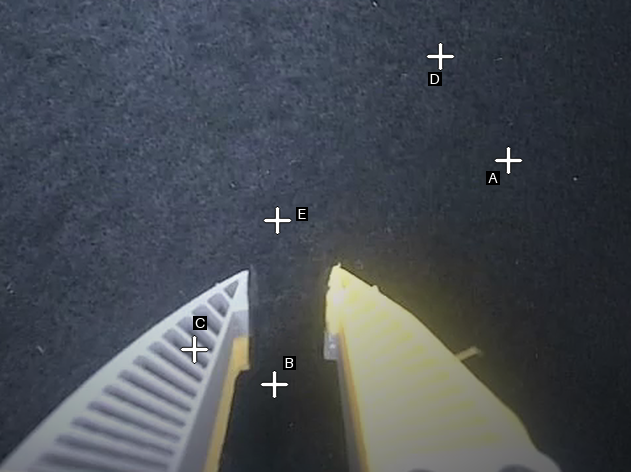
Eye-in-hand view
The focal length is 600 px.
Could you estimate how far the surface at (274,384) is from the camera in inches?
6.8 in.

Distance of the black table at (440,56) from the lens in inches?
8.0 in.

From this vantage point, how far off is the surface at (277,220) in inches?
7.0 in.

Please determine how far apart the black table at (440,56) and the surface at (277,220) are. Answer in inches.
3.3 in.

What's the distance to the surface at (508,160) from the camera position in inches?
8.2 in.

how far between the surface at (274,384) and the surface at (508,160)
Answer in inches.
4.3 in.

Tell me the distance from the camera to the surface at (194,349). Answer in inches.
4.4 in.

